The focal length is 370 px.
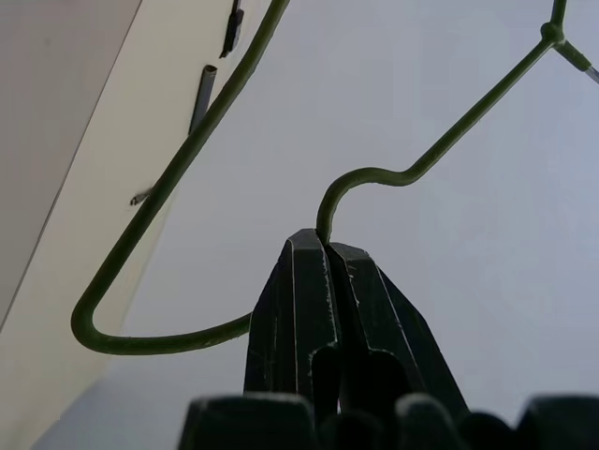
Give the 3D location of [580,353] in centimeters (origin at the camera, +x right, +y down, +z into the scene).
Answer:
(51.5, 23.9, 66.1)

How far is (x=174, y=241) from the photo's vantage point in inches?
23.91

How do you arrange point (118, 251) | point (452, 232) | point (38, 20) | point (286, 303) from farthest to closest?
point (452, 232), point (38, 20), point (118, 251), point (286, 303)

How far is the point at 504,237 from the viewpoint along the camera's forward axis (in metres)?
0.65

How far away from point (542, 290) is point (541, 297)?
0.01 meters

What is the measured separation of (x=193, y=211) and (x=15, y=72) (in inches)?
17.17

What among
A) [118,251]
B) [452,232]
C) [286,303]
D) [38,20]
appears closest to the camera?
[286,303]

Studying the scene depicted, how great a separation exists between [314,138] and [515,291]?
1.456 ft

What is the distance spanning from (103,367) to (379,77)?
2.223 ft

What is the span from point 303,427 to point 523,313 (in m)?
0.74

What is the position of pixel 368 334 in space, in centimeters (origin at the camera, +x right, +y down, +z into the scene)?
(1.2, 1.8, 6.1)

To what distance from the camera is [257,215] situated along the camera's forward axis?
0.63 m

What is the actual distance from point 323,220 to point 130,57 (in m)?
0.23

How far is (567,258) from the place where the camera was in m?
0.66

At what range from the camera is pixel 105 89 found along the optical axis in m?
0.25

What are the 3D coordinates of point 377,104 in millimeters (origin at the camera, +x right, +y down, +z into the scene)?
(147, -210, 662)

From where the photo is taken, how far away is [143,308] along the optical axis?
23.44 inches

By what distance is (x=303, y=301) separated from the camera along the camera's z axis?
6.5cm

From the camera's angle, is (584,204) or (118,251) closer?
(118,251)

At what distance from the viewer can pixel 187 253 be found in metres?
0.61

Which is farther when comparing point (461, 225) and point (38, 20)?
point (461, 225)

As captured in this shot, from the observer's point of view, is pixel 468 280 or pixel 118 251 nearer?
pixel 118 251

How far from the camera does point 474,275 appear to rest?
63.6 cm
